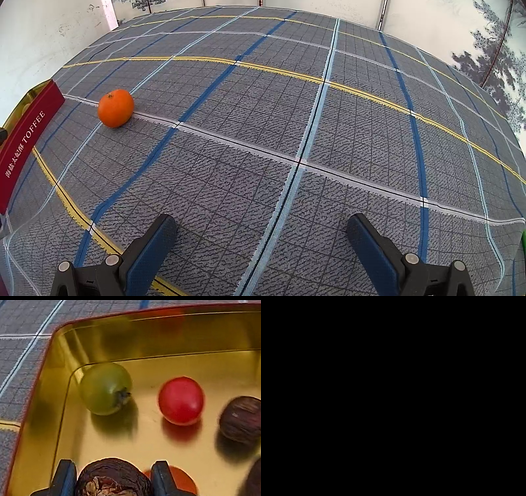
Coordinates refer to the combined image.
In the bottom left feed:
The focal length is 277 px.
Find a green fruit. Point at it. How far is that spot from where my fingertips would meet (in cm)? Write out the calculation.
Where the fingertips would meet: at (111, 468), depth ≈ 13.1 cm
Green fruit: at (105, 389), depth ≈ 17.8 cm
Ahead = object depth - fingertip depth = 17.8 - 13.1 = 4.7 cm
Right of the fingertips ≈ -0.4 cm
Down from the fingertips ≈ -4.0 cm
Distance = √(ahead² + right² + down²) = √(4.7² + (-0.4)² + (-4.0)²) = 6.2 cm
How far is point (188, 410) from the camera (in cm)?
16.4
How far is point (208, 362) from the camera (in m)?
0.21
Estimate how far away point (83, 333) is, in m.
0.20
